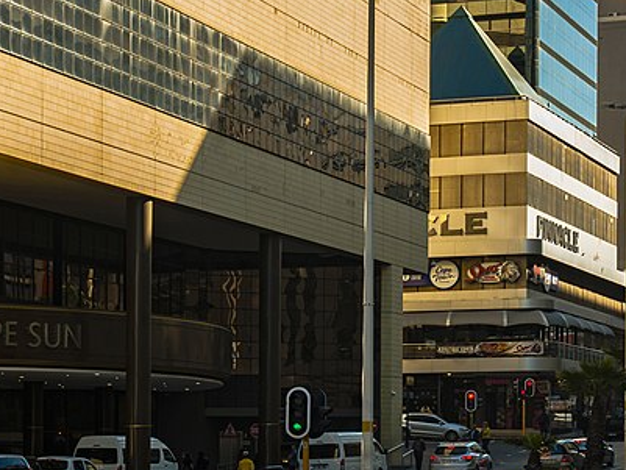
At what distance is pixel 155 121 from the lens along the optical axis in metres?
63.0

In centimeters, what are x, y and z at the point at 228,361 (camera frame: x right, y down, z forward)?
(-368, 551, 7647)

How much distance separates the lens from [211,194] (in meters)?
67.1

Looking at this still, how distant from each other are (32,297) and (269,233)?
10.2m

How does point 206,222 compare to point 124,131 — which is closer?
point 124,131

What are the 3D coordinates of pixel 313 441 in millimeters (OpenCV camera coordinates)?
(1, 7504, 63874)

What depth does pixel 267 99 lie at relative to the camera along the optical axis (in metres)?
71.9

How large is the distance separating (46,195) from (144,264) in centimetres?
633

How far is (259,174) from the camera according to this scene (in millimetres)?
71427

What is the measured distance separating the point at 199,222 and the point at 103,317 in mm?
11838

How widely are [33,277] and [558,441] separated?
24.5 metres

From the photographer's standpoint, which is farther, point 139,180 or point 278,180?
point 278,180

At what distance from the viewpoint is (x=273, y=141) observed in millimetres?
72583

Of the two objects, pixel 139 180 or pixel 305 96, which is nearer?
pixel 139 180

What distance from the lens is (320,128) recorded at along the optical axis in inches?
3051

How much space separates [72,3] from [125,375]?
48.1 feet

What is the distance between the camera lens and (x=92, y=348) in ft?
206

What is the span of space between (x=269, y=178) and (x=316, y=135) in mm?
5381

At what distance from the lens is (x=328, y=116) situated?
78.3 m

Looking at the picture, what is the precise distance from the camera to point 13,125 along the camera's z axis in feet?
178

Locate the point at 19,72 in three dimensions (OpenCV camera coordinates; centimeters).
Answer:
(-914, -506, 5450)
